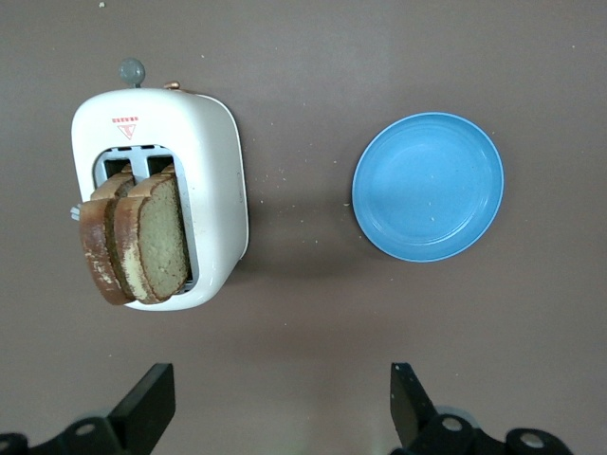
> teleop check: sideways distance from claw to the white toaster? Roughly is fine. Tell me briefly.
0.08 m left.
> Tell me how far the end effector's fingertips are from the blue plate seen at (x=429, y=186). Roughly is fine. Tell me briefly.
Something like 0.40 m.
> how far is the white toaster in front of gripper along the direction its pointing
Roughly is fine. Tell me briefly.
0.21 m in the pointing direction.
